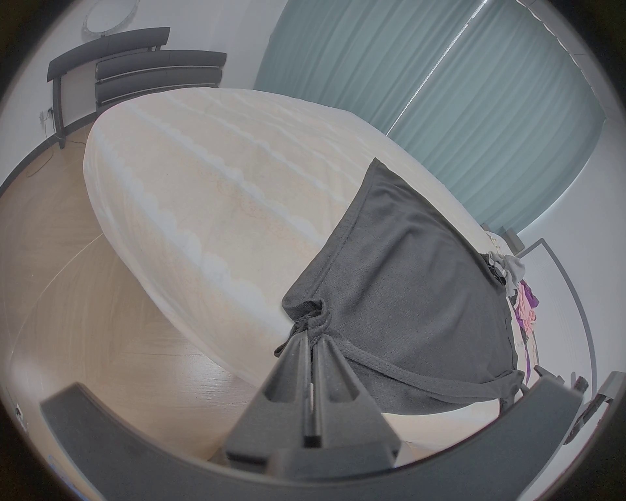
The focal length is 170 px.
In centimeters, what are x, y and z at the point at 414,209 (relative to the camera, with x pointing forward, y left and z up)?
(28.5, -19.2, 7.8)

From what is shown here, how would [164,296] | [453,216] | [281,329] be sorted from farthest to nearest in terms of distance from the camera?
[453,216], [164,296], [281,329]

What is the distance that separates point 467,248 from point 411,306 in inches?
14.07

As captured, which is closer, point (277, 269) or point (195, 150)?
point (277, 269)

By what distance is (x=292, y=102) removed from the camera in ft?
1.507

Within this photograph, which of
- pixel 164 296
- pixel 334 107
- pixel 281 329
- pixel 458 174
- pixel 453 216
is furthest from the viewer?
pixel 334 107

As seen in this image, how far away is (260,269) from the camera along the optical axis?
0.372 ft

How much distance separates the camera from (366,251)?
0.162 metres

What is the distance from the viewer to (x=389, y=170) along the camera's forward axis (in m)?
0.332

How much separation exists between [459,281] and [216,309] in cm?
33.5

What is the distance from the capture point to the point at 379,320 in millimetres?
125

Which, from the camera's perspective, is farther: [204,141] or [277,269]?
[204,141]

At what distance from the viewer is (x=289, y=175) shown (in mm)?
183

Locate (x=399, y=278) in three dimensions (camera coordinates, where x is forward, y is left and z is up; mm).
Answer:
(164, -91, -29)

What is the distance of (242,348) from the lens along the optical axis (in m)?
0.102

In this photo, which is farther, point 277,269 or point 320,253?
point 320,253

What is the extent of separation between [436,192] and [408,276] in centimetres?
65.1

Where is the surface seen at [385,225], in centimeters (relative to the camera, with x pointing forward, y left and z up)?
(20.6, -9.4, 3.3)

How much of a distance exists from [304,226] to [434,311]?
17.1cm

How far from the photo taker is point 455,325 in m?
0.162

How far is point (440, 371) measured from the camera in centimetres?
11.8

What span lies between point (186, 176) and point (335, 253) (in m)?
0.153

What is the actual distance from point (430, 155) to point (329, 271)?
5.621 ft
